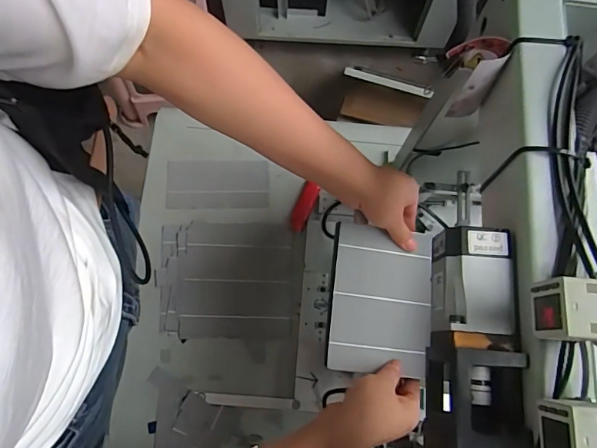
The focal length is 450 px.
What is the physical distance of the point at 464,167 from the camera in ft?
1.887

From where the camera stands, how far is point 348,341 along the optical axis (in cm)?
47.0

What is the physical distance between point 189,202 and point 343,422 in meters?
0.424

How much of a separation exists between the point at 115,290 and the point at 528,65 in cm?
38.4

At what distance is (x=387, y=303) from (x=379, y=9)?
4.208 feet

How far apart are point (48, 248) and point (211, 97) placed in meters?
0.153

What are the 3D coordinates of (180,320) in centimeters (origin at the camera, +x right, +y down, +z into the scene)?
(-16.9, 13.8, 64.1)

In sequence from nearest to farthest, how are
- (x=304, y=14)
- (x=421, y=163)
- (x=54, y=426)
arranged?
(x=54, y=426), (x=421, y=163), (x=304, y=14)

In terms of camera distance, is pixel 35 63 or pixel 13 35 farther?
pixel 35 63

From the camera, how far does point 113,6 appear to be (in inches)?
10.26

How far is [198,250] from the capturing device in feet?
2.183

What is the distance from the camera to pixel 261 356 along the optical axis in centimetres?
63.4

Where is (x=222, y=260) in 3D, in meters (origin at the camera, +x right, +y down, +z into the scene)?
(-0.112, 0.054, 0.664)

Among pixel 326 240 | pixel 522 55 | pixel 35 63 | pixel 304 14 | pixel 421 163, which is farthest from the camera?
pixel 304 14

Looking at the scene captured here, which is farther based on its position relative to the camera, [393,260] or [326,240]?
[326,240]

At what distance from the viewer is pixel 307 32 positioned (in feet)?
4.961

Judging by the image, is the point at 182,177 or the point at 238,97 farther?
the point at 182,177

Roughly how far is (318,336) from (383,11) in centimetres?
122.9

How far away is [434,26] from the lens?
135.8 cm

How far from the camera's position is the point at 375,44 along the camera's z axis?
1480 mm

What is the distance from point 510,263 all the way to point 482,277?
0.019 metres

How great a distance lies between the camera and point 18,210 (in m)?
0.226

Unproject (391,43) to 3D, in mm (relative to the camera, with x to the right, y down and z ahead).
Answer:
(304, -593, 1472)
